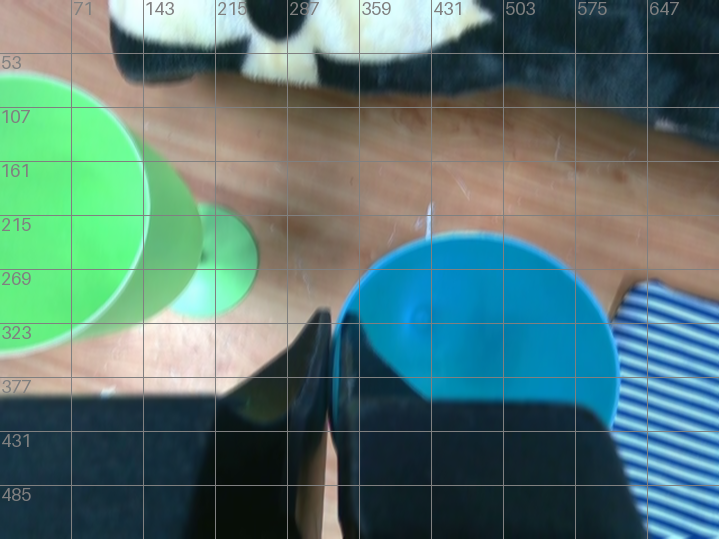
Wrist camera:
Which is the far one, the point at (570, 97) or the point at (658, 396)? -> the point at (658, 396)
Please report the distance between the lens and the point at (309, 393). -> 8.0 centimetres
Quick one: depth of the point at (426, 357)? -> 17.1 centimetres
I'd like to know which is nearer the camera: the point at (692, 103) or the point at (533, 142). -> the point at (692, 103)
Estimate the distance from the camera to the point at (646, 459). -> 27.2 centimetres
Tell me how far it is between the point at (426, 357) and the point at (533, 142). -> 19.9 centimetres
